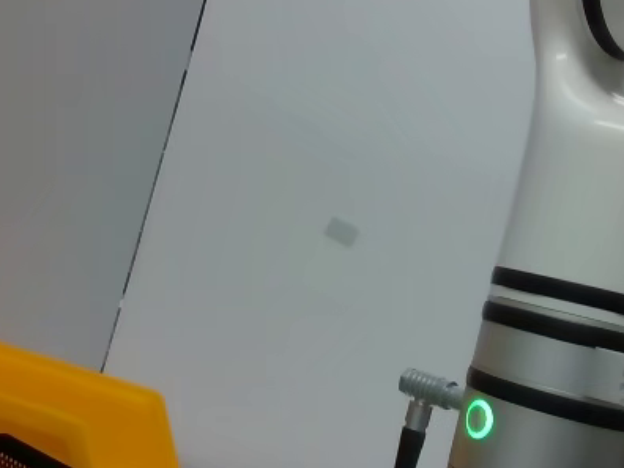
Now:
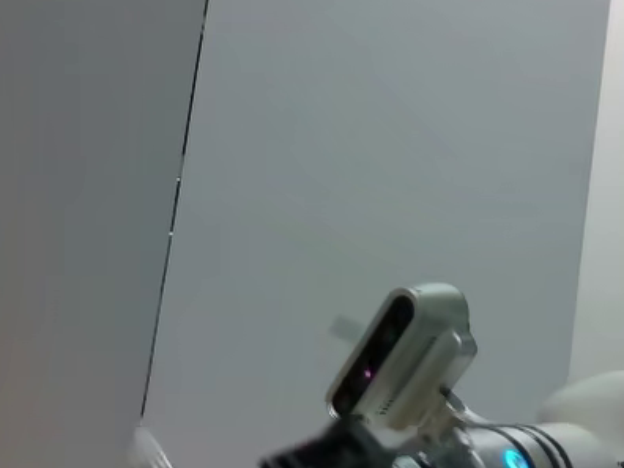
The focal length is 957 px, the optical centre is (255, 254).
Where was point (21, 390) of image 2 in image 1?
[10, 252]
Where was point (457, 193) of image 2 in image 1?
[474, 106]
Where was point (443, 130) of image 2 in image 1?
[469, 38]
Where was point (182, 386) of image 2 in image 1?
[168, 268]
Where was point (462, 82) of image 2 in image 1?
out of view
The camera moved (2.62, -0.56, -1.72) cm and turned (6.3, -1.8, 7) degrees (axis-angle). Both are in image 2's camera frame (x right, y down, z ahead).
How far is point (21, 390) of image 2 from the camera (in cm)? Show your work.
Match in image 1: (10, 252)
Lens distortion: small
Corrected for the turn = (10, 252) rotated by (-6.3, 1.8, -7) degrees = (48, 385)
Disparity in x = 48 − 21 = 27 px
Pixels from centre = 48 − 255 = -207 px
Depth = (focal length × move right − pixels from centre × move ahead) / disparity = (957 × 2.62 − (-207) × (-1.72)) / 27 = (2507.34 − 356.04) / 27 = 2151.3 / 27 = 79.7 cm
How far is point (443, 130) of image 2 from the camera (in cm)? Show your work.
Match in image 1: (469, 38)
Lens distortion: small
Corrected for the turn = (469, 38) rotated by (-6.3, 1.8, -7) degrees = (475, 119)
Disparity in x = 475 − 443 = 32 px
Pixels from centre = 475 − 255 = 220 px
Depth = (focal length × move right − pixels from centre × move ahead) / disparity = (957 × 2.62 − 220 × (-1.72)) / 32 = (2507.34 − (-378.4)) / 32 = 2885.74 / 32 = 90.2 cm
